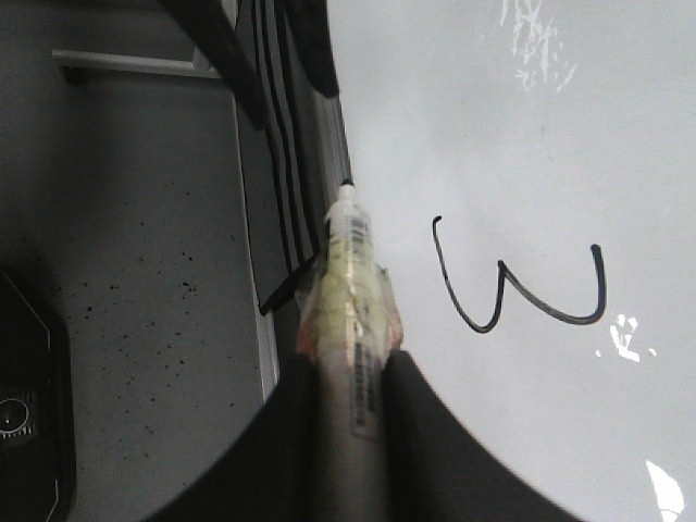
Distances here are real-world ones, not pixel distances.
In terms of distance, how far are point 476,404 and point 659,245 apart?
4.45 inches

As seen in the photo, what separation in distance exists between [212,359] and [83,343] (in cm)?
22.6

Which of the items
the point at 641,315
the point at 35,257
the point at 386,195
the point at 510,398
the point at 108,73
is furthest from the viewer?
the point at 108,73

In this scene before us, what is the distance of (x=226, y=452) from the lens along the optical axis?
0.255 ft

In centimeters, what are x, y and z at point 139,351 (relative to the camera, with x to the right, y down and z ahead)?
(-39.1, 18.7, 98.3)

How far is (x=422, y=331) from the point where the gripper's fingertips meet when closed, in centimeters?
17.9

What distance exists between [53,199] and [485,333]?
0.983 meters

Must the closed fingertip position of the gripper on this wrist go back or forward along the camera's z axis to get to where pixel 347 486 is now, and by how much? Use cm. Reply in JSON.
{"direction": "back", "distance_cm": 3.0}

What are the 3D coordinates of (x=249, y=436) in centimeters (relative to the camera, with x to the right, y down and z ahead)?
(-1.6, 2.8, 8.2)

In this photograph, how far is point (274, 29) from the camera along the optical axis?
521mm

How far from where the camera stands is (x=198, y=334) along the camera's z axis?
1.030 m

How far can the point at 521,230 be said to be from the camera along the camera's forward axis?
0.269m

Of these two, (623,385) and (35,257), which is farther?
(35,257)

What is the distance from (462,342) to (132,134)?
1.011m

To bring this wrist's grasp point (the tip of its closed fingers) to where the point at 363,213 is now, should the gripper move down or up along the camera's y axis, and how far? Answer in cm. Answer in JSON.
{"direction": "up", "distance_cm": 4.3}

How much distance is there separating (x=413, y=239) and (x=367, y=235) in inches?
6.01

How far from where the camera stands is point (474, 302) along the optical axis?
278mm

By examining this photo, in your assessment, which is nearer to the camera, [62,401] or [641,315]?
[641,315]

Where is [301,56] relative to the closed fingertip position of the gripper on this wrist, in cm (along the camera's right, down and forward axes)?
(-1.5, -8.5, 2.9)

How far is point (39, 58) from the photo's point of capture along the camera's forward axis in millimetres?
1081

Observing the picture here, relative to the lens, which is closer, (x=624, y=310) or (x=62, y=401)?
(x=624, y=310)

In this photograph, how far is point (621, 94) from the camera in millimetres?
251

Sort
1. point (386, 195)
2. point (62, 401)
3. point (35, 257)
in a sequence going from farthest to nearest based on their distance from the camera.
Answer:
point (35, 257) > point (62, 401) > point (386, 195)

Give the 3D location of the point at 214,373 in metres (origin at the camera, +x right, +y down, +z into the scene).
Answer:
(-0.263, 0.236, 1.020)

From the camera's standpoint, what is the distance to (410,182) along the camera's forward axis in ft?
1.008

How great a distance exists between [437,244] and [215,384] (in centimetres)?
82.6

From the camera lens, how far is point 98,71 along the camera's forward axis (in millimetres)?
1115
